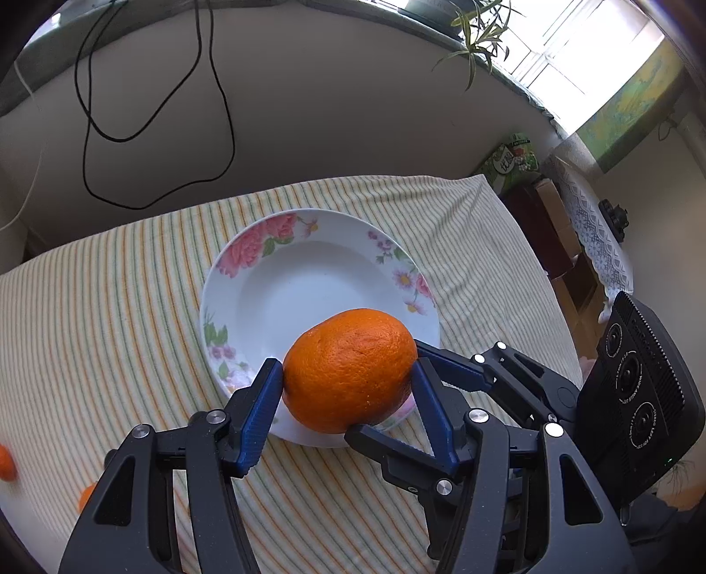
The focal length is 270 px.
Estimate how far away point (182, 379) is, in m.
0.158
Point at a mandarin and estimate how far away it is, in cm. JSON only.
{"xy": [347, 371], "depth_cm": 10.7}
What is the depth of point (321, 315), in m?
0.211
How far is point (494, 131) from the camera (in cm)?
58.3
